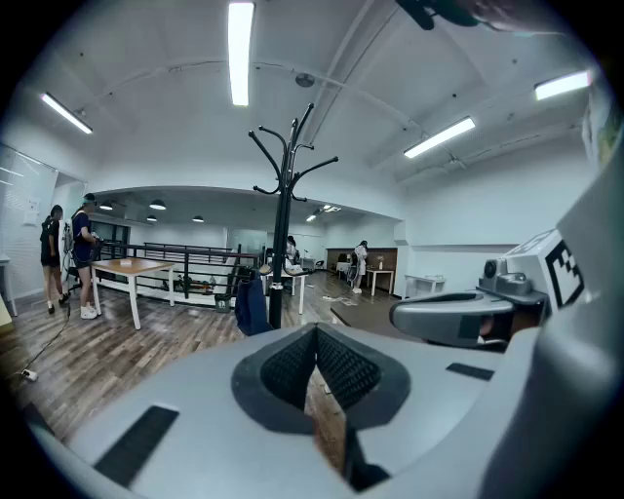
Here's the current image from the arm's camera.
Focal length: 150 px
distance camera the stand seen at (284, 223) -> Approximately 0.55 m
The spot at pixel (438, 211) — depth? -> Approximately 2.56 m
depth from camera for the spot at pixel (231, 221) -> Approximately 3.89 m
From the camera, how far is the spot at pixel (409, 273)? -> Approximately 3.26 m
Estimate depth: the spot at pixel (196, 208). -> Approximately 3.57 m
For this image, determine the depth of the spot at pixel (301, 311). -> Approximately 2.47 m
